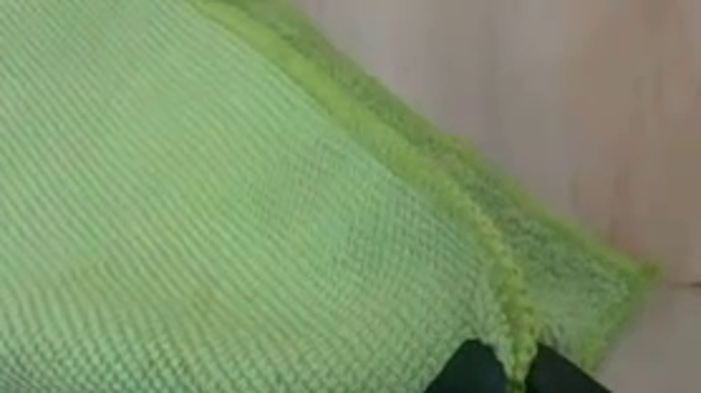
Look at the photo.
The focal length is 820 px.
**Question:** What distance is there between the surface at (150, 200) and the surface at (354, 167), in cm?
**Answer:** 4.6 cm

**Question:** How far back from the lens is the surface at (268, 351), in cm?
**Answer:** 16.5 cm

**Question:** Compute the depth of the surface at (150, 200) in camera coordinates. [cm]
**Answer:** 18.8 cm

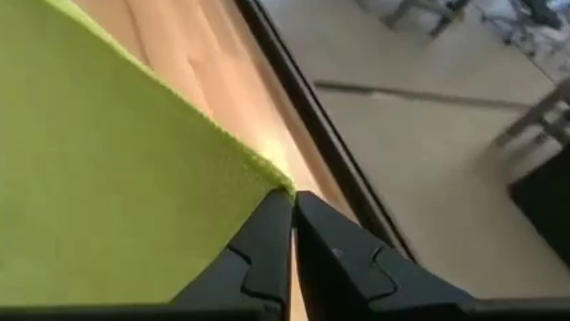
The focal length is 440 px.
**Question:** What distance is there between the surface at (47, 157) and the surface at (424, 156), in cm?
**Answer:** 236.4 cm

**Question:** How far back from the lens is the surface at (311, 11), in cm?
**Answer:** 287.5 cm

**Question:** Compute the depth of the surface at (31, 40) in camera coordinates. [cm]
**Answer:** 15.5 cm

